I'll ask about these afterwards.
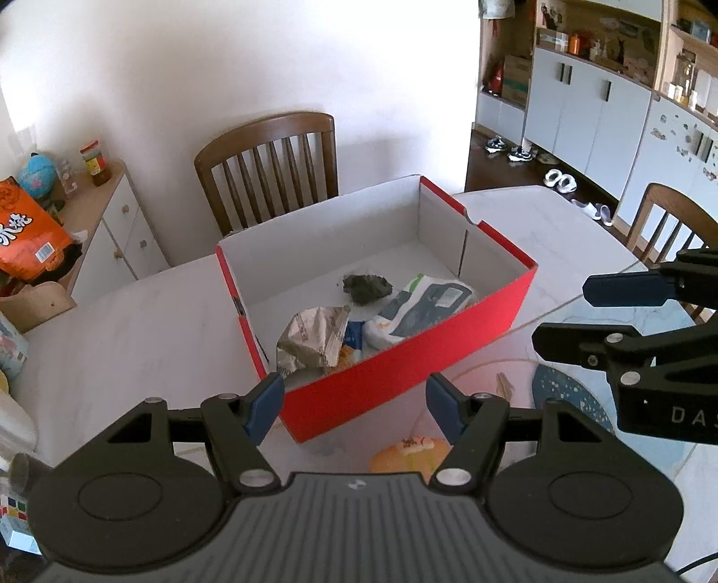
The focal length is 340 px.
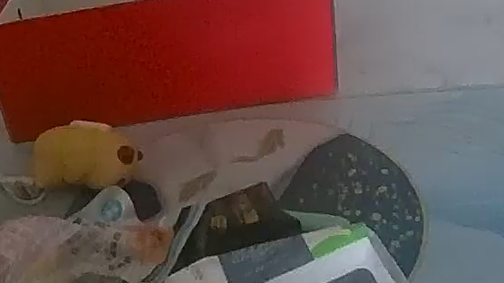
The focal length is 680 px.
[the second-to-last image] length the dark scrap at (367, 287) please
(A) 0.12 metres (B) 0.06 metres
(B) 0.06 metres
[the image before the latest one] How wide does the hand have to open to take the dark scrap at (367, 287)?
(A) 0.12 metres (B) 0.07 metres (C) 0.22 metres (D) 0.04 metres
(D) 0.04 metres
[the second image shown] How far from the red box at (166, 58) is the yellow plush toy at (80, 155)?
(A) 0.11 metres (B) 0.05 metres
(A) 0.11 metres
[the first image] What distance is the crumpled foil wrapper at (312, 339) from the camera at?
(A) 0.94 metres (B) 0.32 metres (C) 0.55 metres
(B) 0.32 metres
